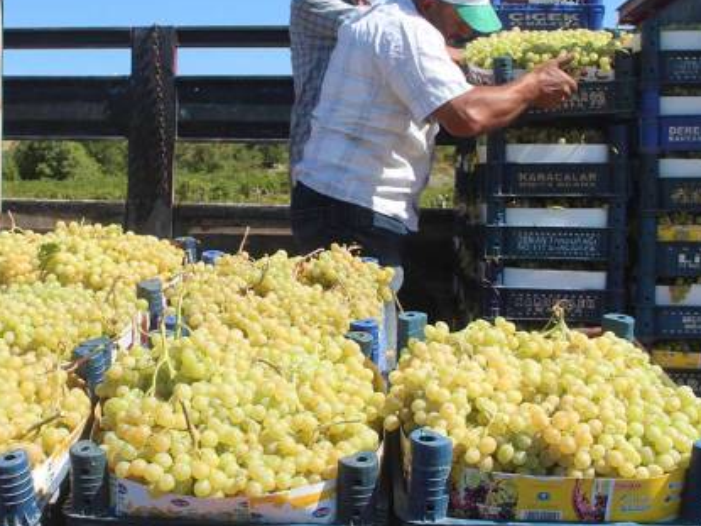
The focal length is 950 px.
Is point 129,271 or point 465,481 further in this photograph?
point 129,271

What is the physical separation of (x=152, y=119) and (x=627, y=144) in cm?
223

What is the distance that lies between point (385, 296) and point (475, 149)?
1.52 meters

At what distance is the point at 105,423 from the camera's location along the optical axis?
1.69 m

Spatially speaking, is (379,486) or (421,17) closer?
(379,486)

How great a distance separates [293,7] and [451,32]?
0.73m

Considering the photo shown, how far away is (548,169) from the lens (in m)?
3.81

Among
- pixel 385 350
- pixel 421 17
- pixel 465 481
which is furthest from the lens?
pixel 421 17

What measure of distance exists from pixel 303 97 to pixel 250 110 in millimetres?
1035

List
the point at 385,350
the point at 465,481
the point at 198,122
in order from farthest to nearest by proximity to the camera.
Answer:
the point at 198,122 > the point at 385,350 > the point at 465,481

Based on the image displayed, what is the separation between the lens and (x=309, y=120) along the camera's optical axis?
3.70 m

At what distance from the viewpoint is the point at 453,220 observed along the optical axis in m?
4.82

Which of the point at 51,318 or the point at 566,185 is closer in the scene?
the point at 51,318

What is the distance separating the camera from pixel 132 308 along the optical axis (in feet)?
7.84

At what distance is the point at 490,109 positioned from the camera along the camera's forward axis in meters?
3.01

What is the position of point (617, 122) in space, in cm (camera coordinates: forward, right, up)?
(386, 105, 56)

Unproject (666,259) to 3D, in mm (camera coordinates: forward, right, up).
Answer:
(3763, 1206, 14)

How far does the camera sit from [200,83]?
4.68m

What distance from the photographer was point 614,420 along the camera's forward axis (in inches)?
64.6

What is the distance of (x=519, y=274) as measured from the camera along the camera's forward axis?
151 inches

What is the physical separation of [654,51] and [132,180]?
8.02ft

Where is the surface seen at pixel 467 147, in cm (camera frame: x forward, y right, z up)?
(449, 54, 54)

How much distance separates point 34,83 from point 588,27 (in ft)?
9.15
